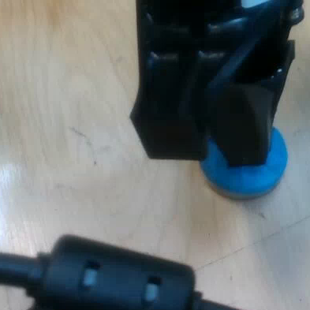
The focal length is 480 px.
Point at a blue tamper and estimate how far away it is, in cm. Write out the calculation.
Position in the image: (247, 170)
Endpoints: (204, 174), (287, 158)
Span in pixels = √((287 − 204)² + (174 − 158)²) = 85 px
True span ≈ 4.7 cm
Distance = focal length × true span ÷ span in pixels = 480 × 4.7 ÷ 85 = 26.5 cm
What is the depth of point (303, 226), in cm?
26.4
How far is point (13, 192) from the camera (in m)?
0.270
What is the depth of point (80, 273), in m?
0.081
